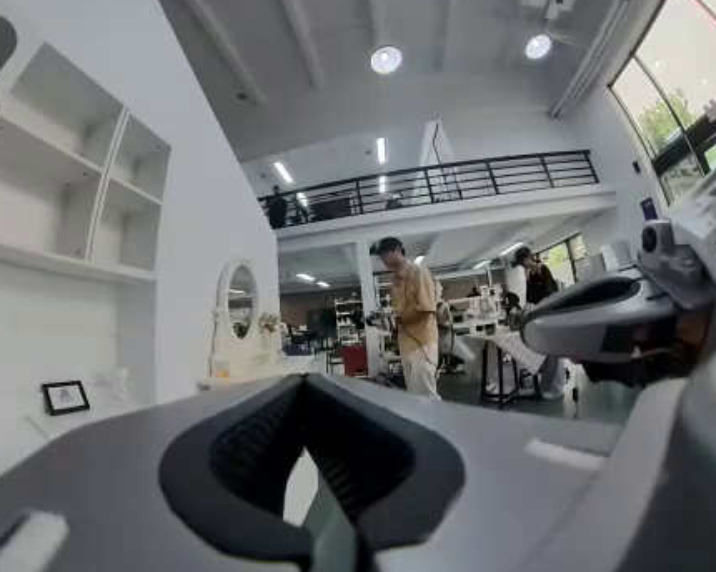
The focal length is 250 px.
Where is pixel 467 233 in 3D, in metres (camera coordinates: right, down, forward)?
(2.411, -1.095, 5.372)

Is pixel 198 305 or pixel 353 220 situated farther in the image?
pixel 353 220

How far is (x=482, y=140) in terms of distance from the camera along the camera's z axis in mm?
5111

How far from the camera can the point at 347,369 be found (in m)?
4.90

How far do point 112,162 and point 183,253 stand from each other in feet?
2.43

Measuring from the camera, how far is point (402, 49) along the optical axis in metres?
4.18

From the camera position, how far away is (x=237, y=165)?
1.93 metres

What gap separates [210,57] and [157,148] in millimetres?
5205

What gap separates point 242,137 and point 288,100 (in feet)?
4.85

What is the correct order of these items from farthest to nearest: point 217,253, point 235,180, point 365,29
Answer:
point 365,29, point 235,180, point 217,253

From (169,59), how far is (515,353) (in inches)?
144.31

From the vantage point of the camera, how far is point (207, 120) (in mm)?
1429

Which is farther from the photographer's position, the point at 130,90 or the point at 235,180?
the point at 235,180

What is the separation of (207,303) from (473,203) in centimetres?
488.8

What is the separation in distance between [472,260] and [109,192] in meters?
7.64

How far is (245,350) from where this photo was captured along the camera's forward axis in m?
1.78

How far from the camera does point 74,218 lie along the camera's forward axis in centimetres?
48.0

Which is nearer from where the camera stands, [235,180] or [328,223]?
[235,180]

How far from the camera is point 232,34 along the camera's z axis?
3019 millimetres

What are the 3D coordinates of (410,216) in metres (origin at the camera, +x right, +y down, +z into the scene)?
(1.031, -1.304, 4.735)

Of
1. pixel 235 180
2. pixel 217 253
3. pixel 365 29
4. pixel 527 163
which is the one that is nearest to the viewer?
pixel 217 253

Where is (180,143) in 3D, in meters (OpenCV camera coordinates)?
(-1.070, -0.876, 1.138)

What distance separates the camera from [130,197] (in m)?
0.66
